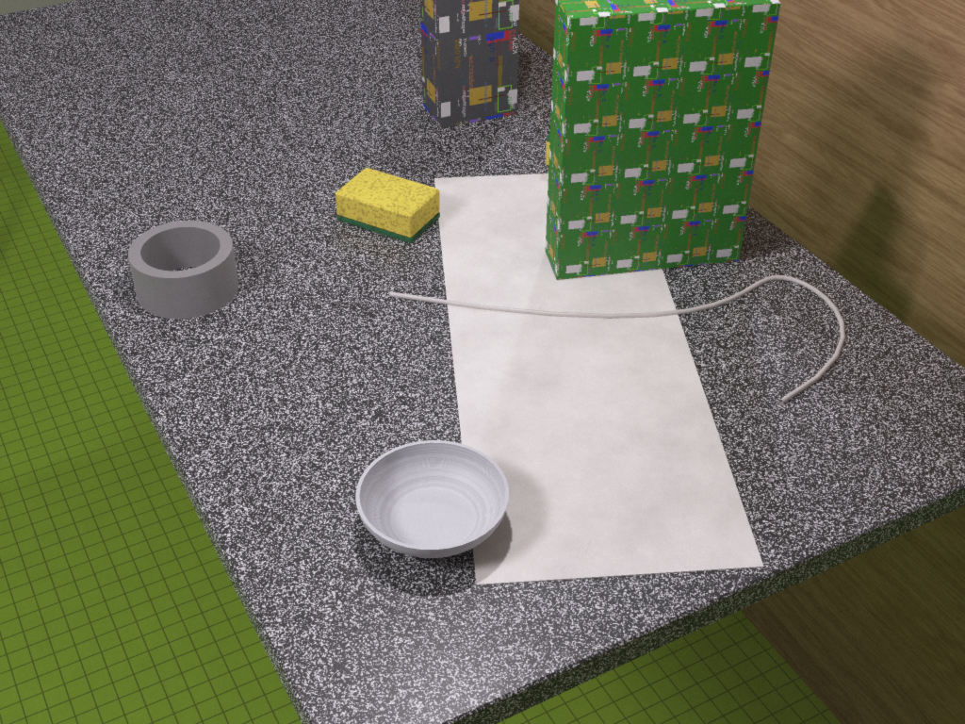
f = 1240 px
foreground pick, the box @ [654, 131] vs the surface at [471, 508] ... The surface at [471, 508].
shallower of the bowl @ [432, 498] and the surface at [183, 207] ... The bowl @ [432, 498].
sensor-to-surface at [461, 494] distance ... 100.1 centimeters.
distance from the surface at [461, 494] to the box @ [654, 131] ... 39.6 centimeters.
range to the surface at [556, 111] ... 115.5 centimeters.
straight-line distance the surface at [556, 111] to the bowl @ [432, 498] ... 39.2 centimeters.
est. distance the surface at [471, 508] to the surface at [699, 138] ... 42.8 centimeters.
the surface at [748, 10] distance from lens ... 109.2 centimeters.
